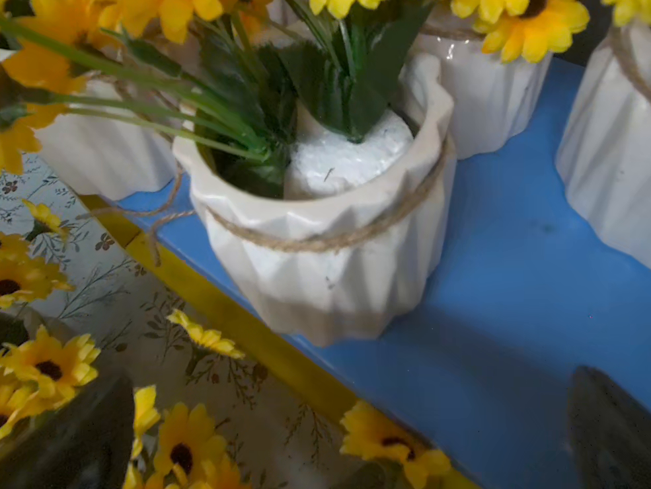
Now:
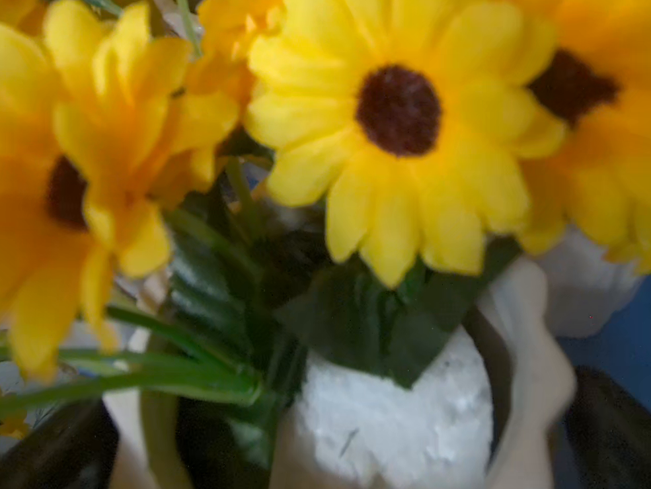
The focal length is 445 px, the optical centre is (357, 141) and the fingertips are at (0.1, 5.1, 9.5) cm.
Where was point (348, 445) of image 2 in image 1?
[328, 176]
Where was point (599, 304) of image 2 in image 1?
[497, 118]
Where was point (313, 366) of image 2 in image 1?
[301, 135]
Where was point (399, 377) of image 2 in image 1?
[356, 128]
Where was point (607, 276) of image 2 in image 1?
[497, 89]
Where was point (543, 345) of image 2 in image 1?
[437, 89]
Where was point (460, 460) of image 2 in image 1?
[392, 162]
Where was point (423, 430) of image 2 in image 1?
[373, 163]
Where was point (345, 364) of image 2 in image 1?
[322, 120]
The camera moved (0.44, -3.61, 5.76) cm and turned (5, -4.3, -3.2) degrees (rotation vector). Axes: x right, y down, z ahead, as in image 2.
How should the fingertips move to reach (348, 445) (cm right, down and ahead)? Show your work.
In image 1: (328, 176)
Lens distortion: small
With the camera's turn undone = (328, 176) rotated by (-5, 4.3, 3.2) degrees = (358, 215)
Shift in y = 215 − 445 = -230 px
Pixels from centre = 215 − 141 = 74 px
Depth = (focal length × move down − pixels from centre × move ahead) ÷ shift = (445 × (-3.61) − 74 × 5.76) ÷ (-230) = (-1606.45 − 426.24) ÷ (-230) = -2032.69 ÷ (-230) = 8.8 cm
Right of the camera ≈ -0.2 cm
Down from the camera ≈ 5.7 cm
From the fingertips = (right, down, depth) − fingertips = (-0.2, 5.7, 8.8) − (0.1, 5.1, 9.5) = (-0.3, 0.6, -0.7) cm
Between the fingers? yes
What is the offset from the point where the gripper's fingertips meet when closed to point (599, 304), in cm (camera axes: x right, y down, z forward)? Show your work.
In image 1: (497, 118)
Lens distortion: small, but non-square pixels can throw off triangulation
Estimated depth ≈ 14.0 cm
Right of the camera ≈ 7.7 cm
Down from the camera ≈ 4.8 cm
From the fingertips = (right, down, depth) − fingertips = (7.7, 4.8, 14.0) − (0.1, 5.1, 9.5) = (7.6, -0.3, 4.5) cm
Between the fingers? no
